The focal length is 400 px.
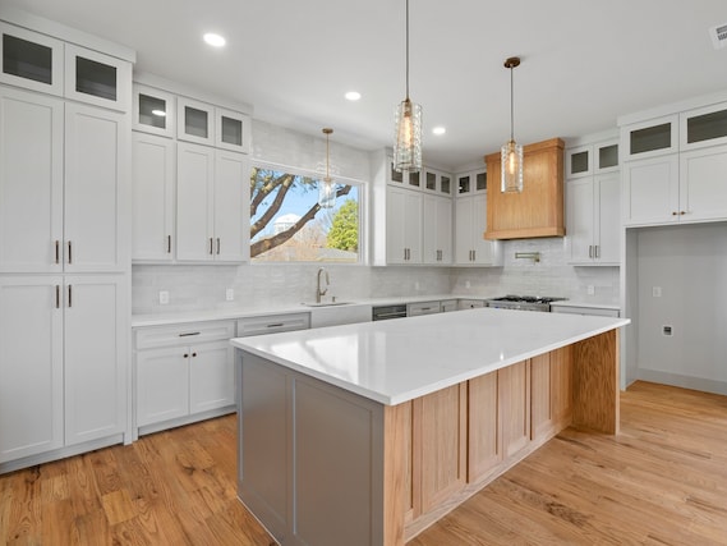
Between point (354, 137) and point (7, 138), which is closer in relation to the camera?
point (7, 138)

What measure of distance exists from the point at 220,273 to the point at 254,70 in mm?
1849

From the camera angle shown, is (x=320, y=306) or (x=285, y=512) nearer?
(x=285, y=512)

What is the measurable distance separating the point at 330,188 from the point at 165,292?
1929 millimetres

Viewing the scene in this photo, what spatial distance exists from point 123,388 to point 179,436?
0.56 m

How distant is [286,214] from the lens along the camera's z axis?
4.56 m

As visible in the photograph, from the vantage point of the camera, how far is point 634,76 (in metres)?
3.18

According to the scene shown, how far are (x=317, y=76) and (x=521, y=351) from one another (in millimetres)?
2654

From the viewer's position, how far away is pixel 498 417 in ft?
7.69

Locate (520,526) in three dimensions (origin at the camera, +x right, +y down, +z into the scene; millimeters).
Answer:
(778, 1250, 1966)

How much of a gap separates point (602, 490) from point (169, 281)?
11.8ft

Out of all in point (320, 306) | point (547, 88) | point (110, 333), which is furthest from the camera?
point (320, 306)

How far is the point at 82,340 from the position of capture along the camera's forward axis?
2.74 m

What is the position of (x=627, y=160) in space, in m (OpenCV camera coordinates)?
(2.69, -1.14, 4.00)

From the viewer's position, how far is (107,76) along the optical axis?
2.86m

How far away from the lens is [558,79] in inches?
128

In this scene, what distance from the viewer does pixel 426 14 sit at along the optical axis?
96.6 inches

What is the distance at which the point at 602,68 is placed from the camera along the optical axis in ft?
10.0

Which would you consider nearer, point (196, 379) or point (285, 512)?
point (285, 512)

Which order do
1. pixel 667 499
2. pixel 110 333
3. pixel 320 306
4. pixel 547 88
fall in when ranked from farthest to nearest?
pixel 320 306 → pixel 547 88 → pixel 110 333 → pixel 667 499

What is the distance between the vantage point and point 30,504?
87.3 inches

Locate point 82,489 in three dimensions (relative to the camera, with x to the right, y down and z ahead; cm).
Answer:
(-161, 124, 237)

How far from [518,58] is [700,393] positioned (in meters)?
3.79
